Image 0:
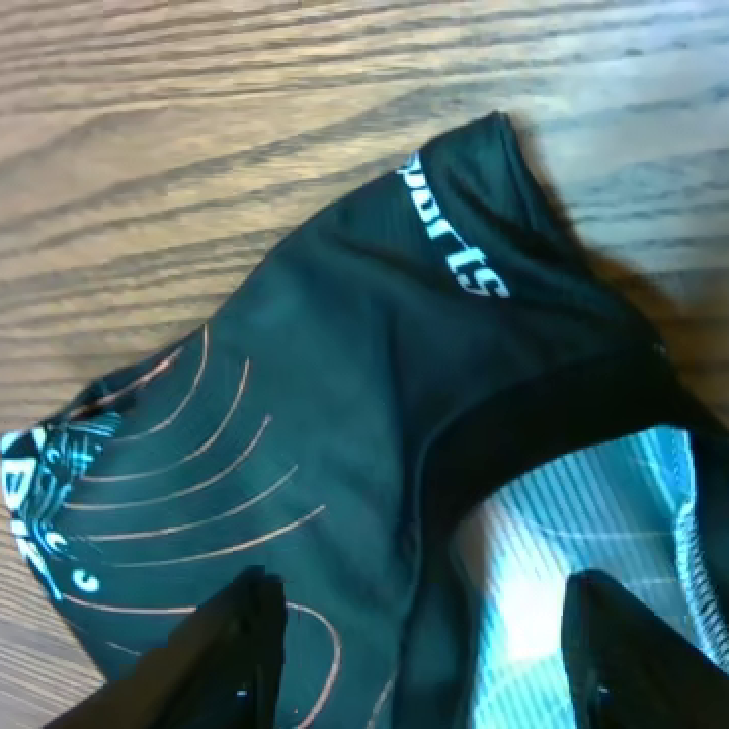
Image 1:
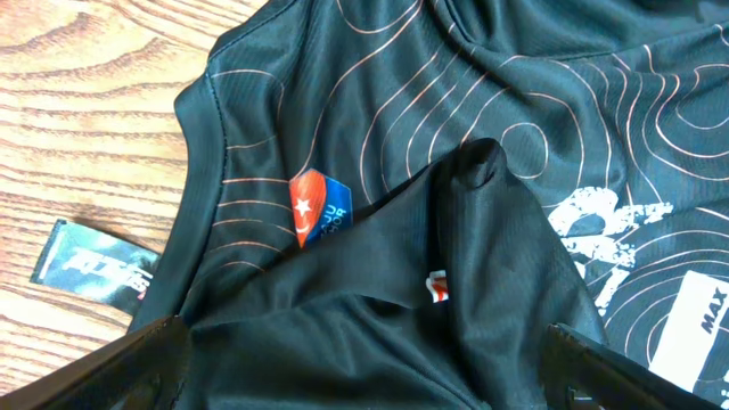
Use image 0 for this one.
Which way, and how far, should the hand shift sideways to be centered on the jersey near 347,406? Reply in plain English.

Roughly 20 mm left.

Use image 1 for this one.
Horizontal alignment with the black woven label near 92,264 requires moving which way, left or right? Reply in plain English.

The black woven label near 92,264? left.

